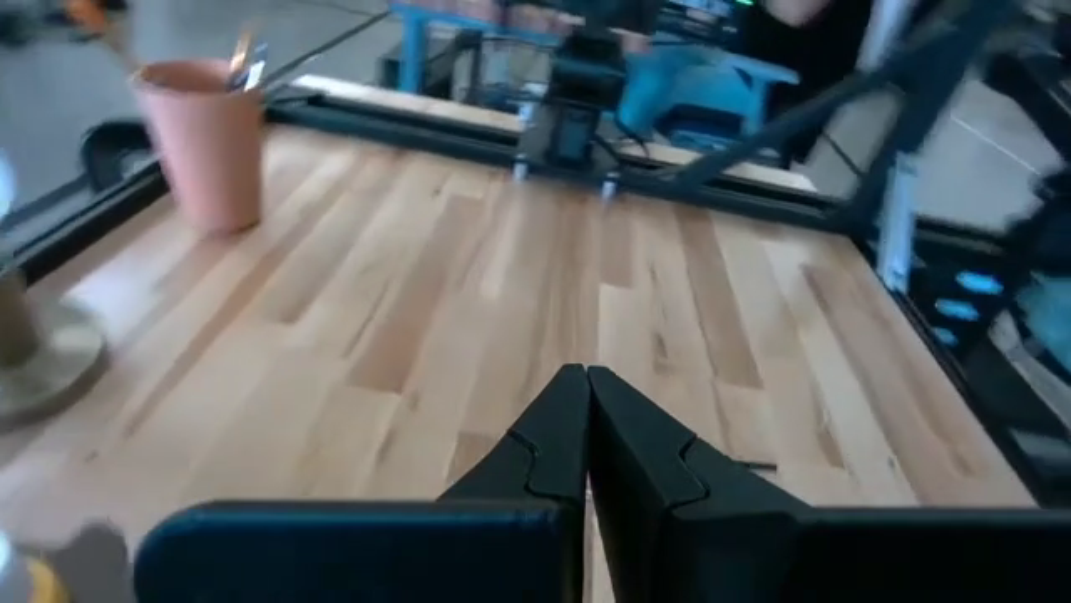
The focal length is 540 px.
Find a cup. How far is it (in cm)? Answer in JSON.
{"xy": [203, 116], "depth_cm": 39.0}
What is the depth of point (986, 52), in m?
0.535
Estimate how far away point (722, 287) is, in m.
0.533
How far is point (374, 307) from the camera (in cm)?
42.4
